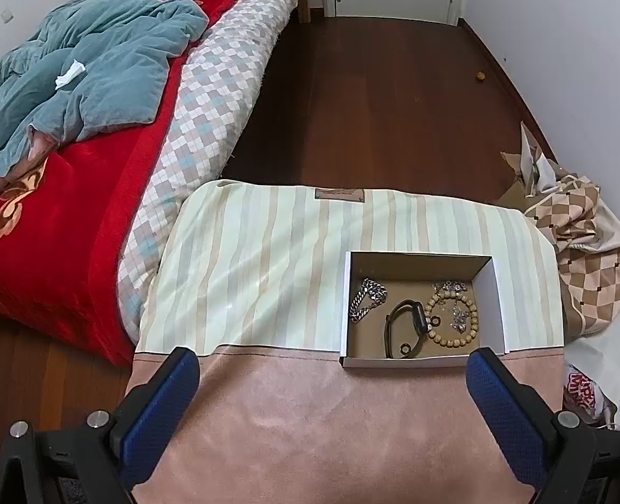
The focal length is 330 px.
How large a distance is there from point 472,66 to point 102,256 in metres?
1.926

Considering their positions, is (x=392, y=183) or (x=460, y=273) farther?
(x=392, y=183)

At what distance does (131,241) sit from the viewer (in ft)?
1.445

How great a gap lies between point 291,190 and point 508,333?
0.385 m

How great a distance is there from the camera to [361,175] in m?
1.101

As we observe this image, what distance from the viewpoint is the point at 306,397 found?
0.358 metres

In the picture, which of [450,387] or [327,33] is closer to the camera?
[450,387]

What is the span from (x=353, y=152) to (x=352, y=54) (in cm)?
80.4

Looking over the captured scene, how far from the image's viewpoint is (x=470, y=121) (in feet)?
4.014

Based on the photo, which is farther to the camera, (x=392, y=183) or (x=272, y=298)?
(x=392, y=183)

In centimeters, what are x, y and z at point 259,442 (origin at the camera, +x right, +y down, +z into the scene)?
(-6.2, 22.3, 33.3)

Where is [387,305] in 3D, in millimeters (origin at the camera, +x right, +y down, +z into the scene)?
(98, 68, 404)

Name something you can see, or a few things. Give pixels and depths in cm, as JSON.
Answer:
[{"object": "box", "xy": [493, 297], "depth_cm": 33.6}]

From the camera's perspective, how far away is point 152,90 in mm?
564

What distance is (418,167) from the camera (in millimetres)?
1107

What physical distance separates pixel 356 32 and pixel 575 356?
2.013m

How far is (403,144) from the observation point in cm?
116.7

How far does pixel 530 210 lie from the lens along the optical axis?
0.710 meters
